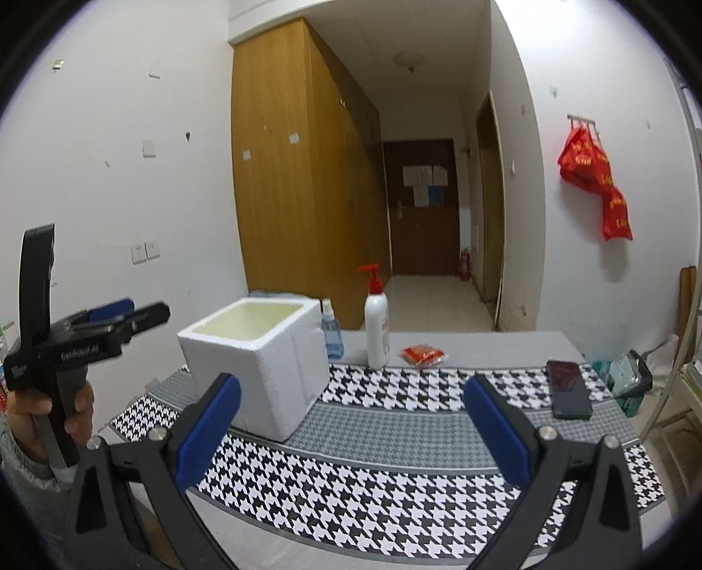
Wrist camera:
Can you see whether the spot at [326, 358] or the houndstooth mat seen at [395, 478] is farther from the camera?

the spot at [326, 358]

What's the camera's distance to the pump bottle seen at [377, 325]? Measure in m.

0.484 m

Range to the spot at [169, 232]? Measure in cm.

113.0 cm

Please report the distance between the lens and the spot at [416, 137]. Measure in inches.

130.3 in

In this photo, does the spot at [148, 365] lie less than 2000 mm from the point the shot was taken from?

yep

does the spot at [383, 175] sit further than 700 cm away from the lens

nope

